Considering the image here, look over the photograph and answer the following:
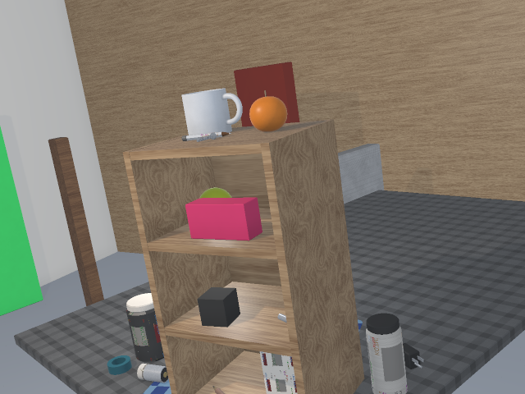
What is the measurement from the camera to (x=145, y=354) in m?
1.283

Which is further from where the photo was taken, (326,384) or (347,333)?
(347,333)

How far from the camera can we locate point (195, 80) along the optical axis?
12.899ft

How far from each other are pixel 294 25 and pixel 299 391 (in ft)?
9.333

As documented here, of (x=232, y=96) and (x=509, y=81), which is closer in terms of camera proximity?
(x=232, y=96)

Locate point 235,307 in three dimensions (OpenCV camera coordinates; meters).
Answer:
(-0.048, 0.199, 1.028)

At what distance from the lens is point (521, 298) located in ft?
4.369

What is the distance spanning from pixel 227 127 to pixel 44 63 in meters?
3.722

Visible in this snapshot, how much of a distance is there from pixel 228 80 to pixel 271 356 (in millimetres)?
2964

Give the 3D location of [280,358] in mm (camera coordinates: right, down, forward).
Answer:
(33, 288, 1017)

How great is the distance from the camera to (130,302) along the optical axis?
129.0cm

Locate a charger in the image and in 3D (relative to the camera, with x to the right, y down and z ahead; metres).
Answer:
(412,357), at (0.289, 0.310, 1.102)

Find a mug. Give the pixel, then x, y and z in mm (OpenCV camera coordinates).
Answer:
[210,112], at (-92, -150, 1007)

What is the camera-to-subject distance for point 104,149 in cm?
463.1

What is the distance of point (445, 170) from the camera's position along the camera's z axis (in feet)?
10.307

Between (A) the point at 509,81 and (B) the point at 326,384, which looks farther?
(A) the point at 509,81

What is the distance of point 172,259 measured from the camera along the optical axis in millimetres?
1055

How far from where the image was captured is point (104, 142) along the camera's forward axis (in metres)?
4.608

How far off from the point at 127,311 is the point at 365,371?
53.9 cm
